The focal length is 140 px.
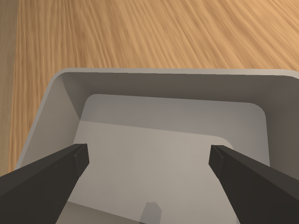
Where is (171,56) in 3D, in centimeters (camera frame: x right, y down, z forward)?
(3.7, -9.5, 23.3)

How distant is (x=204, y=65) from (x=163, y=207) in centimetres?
20.5

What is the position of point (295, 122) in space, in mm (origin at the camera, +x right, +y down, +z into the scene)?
(134, 9, 127)

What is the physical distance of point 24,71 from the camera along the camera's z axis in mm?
298

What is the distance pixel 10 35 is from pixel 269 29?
2.39 metres

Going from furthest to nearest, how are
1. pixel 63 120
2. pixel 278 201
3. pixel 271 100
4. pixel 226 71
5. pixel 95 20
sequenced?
pixel 95 20 → pixel 63 120 → pixel 271 100 → pixel 226 71 → pixel 278 201

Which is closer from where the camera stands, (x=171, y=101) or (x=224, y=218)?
(x=224, y=218)

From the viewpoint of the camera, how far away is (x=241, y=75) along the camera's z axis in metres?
0.13

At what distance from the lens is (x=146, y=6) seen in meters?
0.28

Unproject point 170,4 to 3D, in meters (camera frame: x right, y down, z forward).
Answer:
(0.041, -0.209, 0.269)

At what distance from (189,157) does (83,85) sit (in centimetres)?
18.2

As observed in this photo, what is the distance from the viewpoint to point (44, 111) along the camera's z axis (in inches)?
6.62

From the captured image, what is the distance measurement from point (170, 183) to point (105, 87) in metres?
0.16

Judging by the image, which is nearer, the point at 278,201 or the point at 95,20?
the point at 278,201

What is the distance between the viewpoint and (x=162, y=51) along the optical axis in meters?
0.24

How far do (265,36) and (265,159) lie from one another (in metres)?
0.18

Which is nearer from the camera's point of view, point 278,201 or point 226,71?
point 278,201

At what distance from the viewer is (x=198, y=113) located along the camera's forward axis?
0.19 m

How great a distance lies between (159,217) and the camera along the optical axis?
163mm

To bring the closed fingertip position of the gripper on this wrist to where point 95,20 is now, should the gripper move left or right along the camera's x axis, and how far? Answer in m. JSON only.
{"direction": "left", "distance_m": 0.116}

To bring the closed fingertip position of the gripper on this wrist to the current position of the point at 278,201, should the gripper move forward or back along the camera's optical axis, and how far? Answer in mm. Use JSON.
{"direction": "back", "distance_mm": 55}

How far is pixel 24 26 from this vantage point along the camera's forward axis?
0.35 m

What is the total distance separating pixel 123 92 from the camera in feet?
0.69

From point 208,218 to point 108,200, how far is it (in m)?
0.12

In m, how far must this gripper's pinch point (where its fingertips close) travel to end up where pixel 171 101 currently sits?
0.11

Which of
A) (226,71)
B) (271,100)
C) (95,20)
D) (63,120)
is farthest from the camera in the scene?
(95,20)

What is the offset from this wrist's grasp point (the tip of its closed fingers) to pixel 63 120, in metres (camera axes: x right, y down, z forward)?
(-0.122, -0.021, 0.086)
